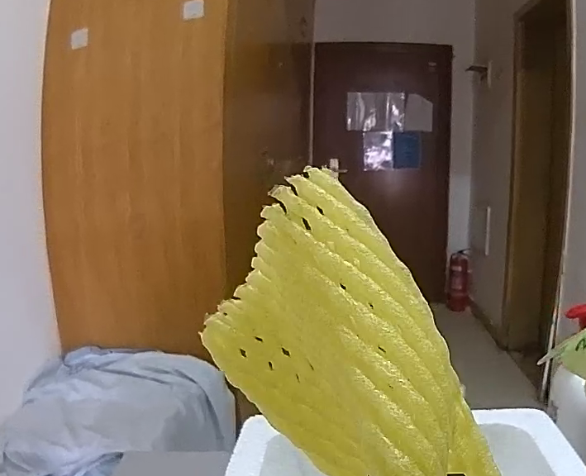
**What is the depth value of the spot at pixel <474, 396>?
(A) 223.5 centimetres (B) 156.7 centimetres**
A

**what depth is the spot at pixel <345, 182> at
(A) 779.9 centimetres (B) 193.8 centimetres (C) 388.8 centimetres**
C

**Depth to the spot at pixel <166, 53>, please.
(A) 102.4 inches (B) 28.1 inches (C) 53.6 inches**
C

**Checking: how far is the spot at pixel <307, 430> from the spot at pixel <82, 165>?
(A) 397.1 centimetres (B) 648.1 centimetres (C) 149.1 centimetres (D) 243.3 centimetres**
C

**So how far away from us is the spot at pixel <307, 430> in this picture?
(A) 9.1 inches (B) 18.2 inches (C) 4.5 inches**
C

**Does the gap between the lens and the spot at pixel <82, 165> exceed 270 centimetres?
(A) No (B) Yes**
A

